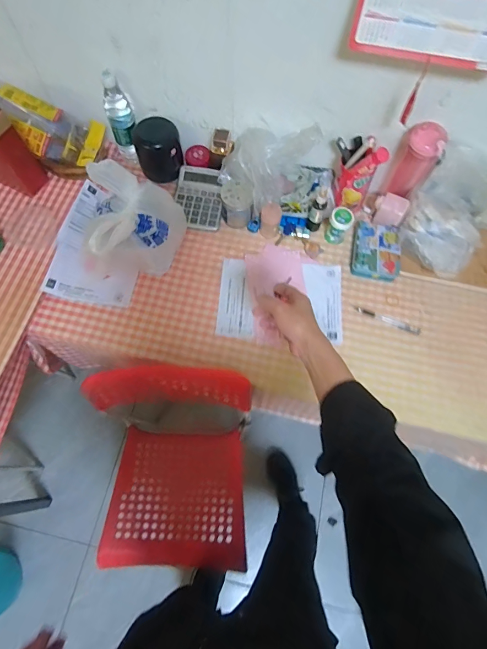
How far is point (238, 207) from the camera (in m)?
0.875
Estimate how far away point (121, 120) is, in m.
0.897
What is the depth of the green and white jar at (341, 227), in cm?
89.6
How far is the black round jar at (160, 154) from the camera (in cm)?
94.6
